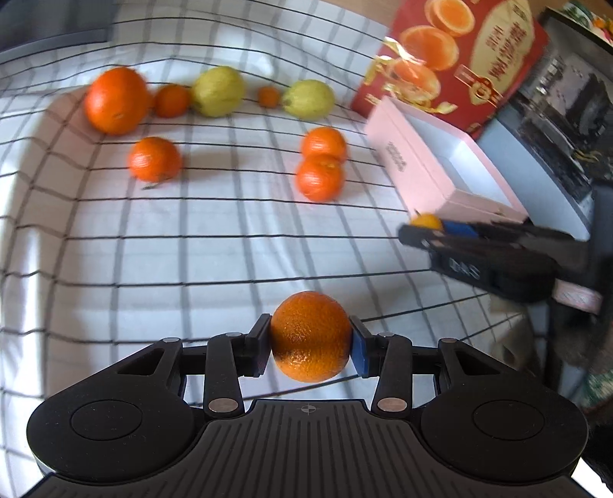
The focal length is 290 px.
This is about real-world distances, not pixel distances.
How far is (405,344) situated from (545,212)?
0.474 metres

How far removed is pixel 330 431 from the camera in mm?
52

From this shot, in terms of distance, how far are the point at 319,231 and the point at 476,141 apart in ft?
1.543

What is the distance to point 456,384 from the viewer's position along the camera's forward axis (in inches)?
2.51

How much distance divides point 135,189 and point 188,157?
64mm

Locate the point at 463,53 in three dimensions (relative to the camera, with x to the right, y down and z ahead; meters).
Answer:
(0.241, -0.307, 0.311)

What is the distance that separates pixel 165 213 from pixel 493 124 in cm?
58.8

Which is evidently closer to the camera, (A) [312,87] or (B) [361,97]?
(A) [312,87]

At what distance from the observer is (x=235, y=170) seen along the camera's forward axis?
254mm

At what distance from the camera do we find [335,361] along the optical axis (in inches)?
4.63

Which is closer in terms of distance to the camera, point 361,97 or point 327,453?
point 327,453

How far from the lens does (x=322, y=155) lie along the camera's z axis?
9.98 inches

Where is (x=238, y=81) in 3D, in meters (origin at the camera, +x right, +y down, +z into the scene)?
(-0.075, -0.189, 0.270)

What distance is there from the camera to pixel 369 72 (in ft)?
1.265

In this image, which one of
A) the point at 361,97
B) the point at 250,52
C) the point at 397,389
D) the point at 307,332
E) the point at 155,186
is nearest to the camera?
the point at 397,389

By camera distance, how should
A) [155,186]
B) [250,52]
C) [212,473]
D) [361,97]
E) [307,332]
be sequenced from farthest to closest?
[361,97] > [250,52] > [155,186] > [307,332] > [212,473]

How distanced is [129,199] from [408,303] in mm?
249

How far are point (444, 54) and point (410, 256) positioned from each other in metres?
0.326

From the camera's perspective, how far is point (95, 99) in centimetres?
18.0

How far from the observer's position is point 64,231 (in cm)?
15.6

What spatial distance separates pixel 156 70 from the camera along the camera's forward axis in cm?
26.5

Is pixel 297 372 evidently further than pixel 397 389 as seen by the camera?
Yes

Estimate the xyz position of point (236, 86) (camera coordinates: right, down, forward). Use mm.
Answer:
(-77, -182, 270)
